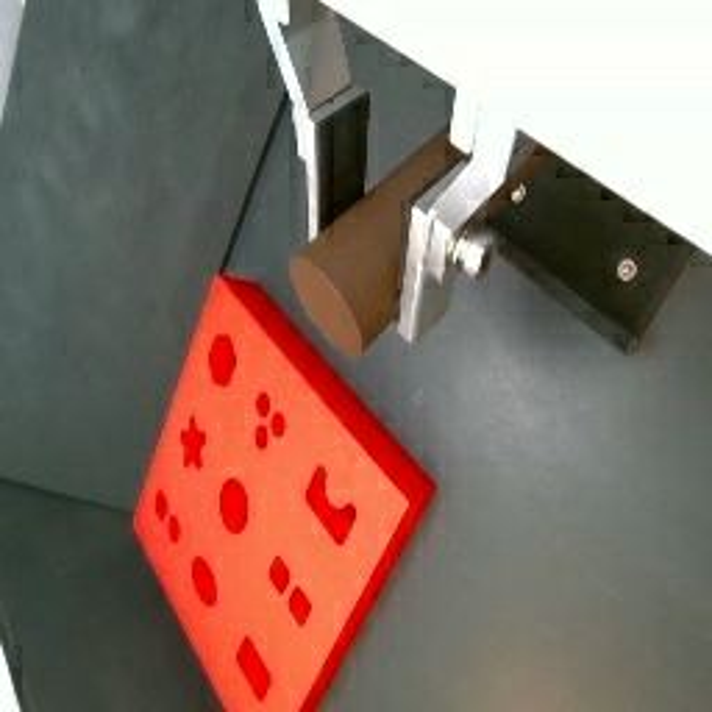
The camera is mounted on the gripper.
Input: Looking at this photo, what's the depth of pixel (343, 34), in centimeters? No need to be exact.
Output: About 38 cm from the camera.
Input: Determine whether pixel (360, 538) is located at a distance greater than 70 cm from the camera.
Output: no
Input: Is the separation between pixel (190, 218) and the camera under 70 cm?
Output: yes
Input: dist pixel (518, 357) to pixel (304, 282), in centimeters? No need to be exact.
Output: They're about 20 cm apart.
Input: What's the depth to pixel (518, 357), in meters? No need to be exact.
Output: Depth: 0.30 m.
